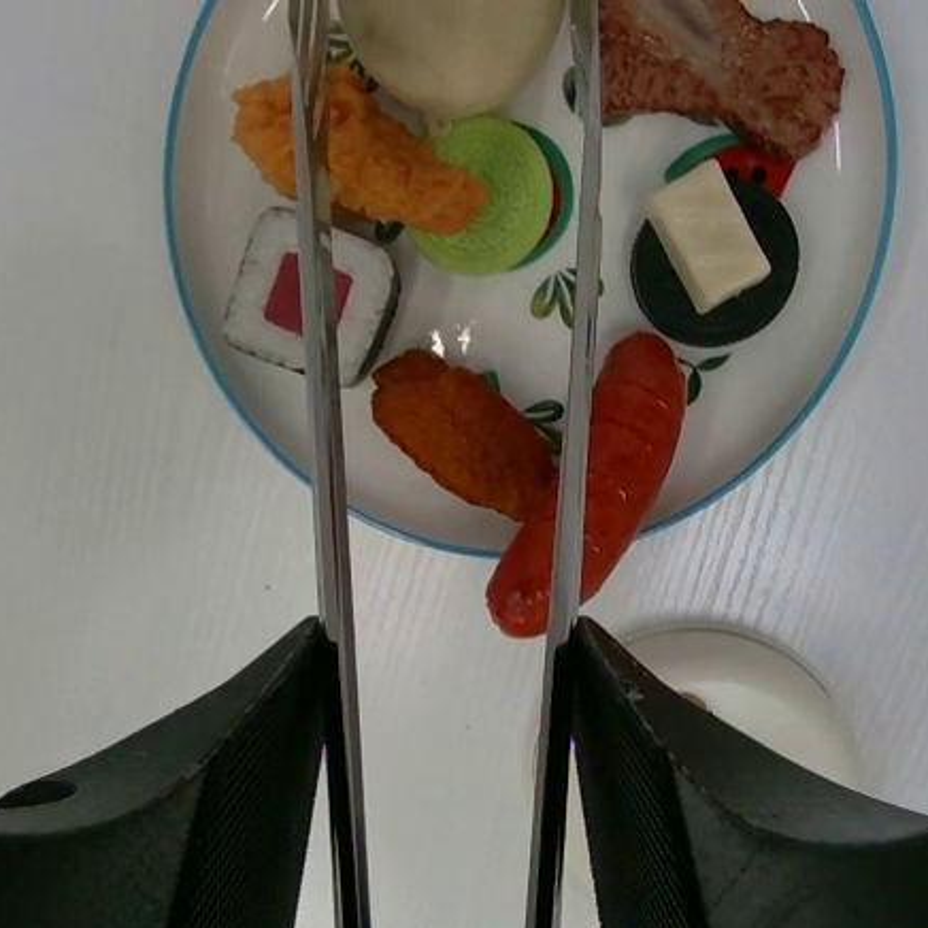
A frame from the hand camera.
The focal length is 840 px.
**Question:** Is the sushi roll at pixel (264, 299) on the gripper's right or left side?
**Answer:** left

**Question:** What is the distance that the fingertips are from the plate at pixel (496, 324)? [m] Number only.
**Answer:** 0.13

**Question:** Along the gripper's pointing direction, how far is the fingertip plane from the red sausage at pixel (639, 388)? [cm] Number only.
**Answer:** 9

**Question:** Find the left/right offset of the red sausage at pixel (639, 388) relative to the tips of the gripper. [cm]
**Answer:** 5 to the right

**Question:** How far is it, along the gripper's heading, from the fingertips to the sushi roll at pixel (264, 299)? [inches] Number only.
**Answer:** 5

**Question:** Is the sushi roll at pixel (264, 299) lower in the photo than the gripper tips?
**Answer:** no

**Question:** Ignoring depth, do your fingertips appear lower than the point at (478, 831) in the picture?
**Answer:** no

